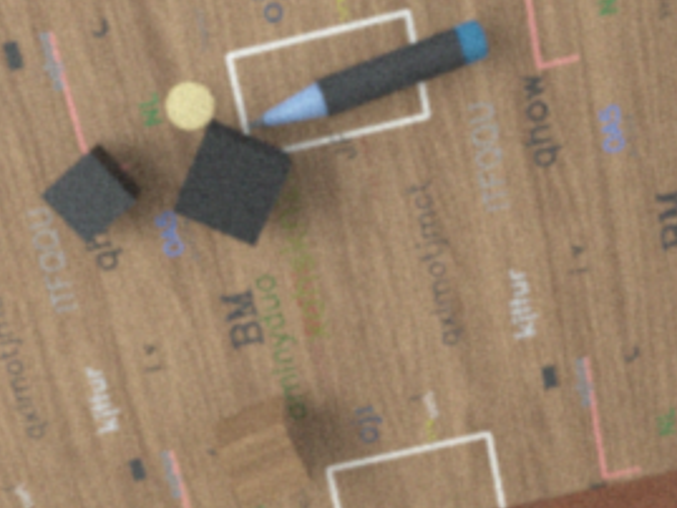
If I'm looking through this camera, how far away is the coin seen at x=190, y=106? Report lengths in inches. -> 15.4 in
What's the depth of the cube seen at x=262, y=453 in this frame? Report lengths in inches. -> 15.7 in
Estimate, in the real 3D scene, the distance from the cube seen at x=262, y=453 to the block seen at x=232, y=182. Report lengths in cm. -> 11.2 cm
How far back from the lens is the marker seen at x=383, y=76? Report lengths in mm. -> 381 mm
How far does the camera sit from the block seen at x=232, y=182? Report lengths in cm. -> 36.7 cm
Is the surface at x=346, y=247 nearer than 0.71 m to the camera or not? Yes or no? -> Yes
